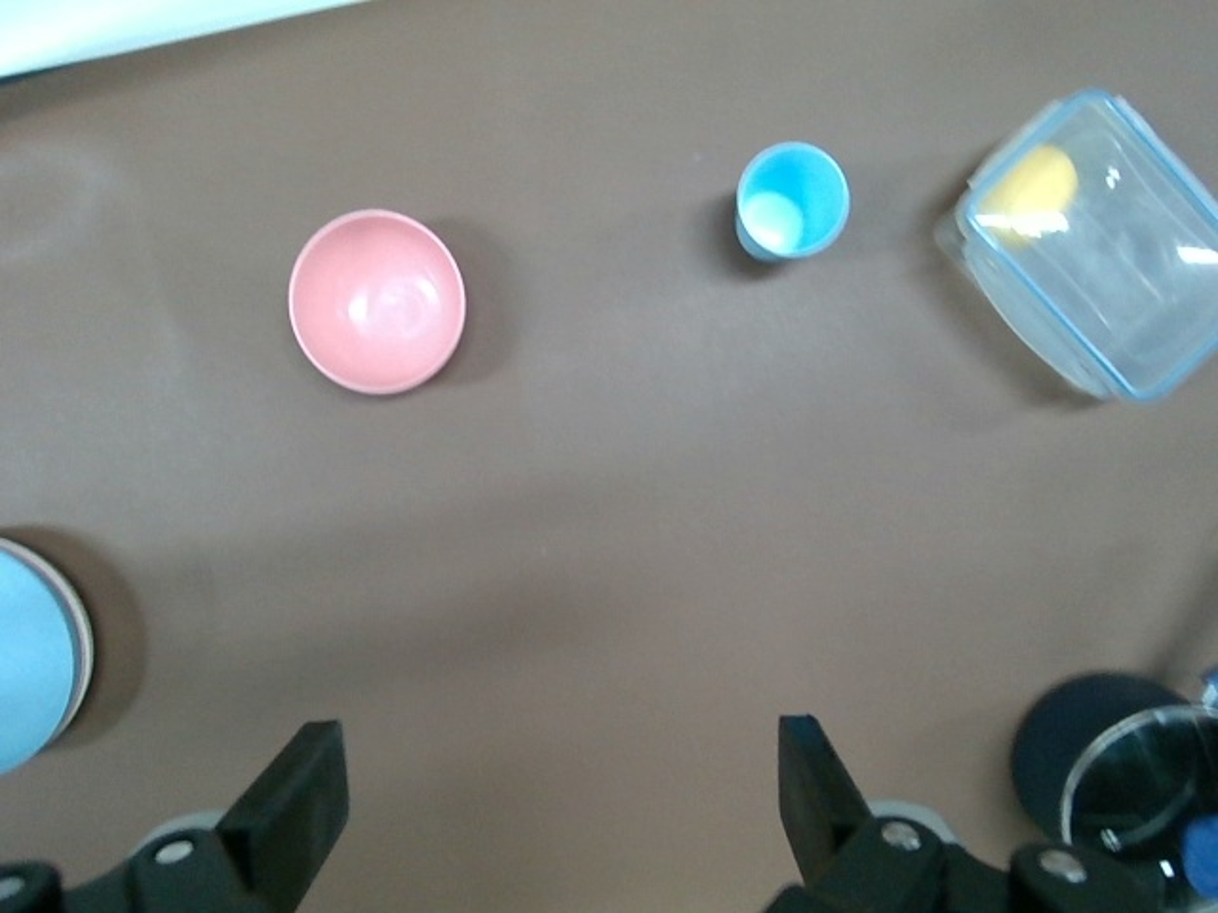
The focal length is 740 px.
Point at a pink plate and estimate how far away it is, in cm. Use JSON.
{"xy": [377, 290], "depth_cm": 59.5}
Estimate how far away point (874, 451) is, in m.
0.61
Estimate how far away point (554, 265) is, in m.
0.60
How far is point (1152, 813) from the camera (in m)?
0.57
